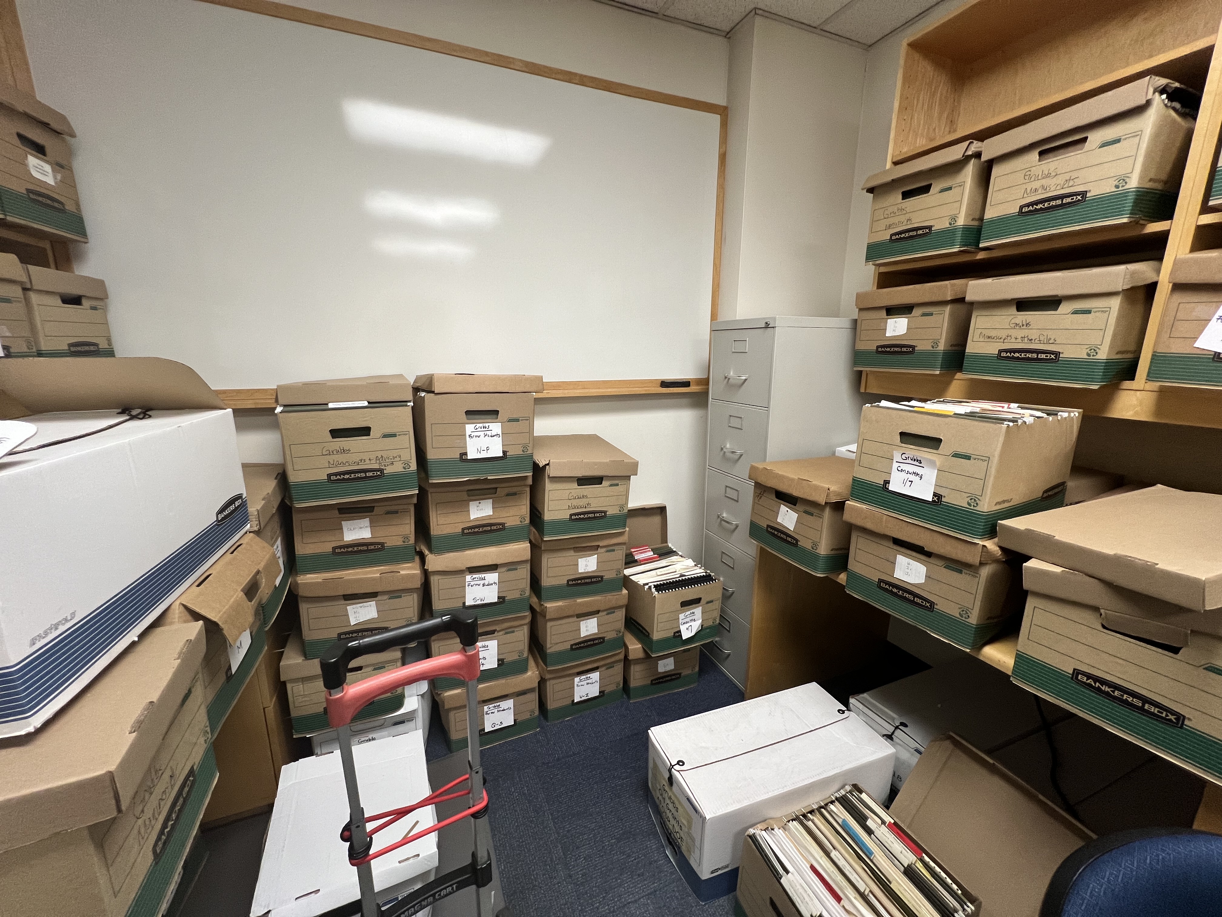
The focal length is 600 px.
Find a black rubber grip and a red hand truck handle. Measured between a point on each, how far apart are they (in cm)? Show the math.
Black rubber grip: pixel (394, 641), depth ≈ 91.6 cm
Red hand truck handle: pixel (398, 680), depth ≈ 90.9 cm
Gap across the image ≈ 5.8 cm
Depth gap = 91.6 - 90.9 = 0.7 cm
Distance = √(gap across the image² + depth gap²) = √(5.8² + 0.7²) = 5.8 cm
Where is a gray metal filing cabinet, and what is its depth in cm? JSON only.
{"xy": [762, 426], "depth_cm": 190.9}
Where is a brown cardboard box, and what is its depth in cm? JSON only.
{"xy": [964, 465], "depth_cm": 117.3}
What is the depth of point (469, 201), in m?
1.880
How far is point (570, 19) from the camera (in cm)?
190.1
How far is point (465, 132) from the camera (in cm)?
184.2
